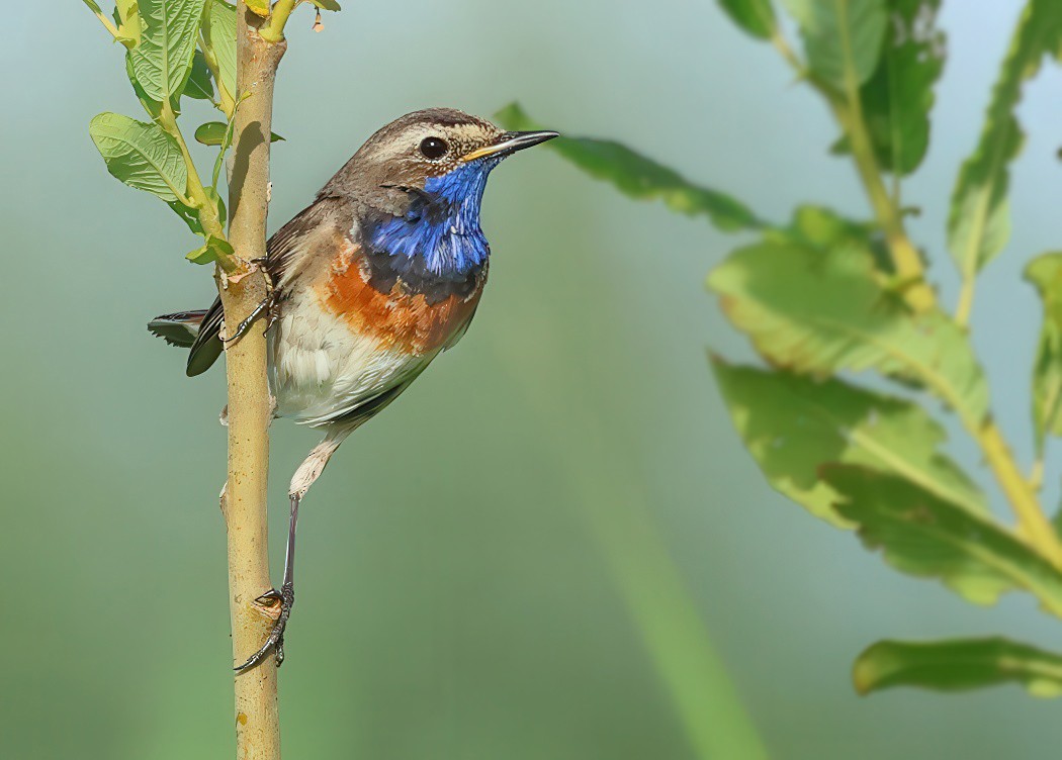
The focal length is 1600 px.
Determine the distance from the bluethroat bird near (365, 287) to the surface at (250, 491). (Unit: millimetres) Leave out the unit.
87

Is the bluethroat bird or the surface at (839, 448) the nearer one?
surface at (839, 448)

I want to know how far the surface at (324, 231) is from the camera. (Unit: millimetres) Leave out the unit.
288

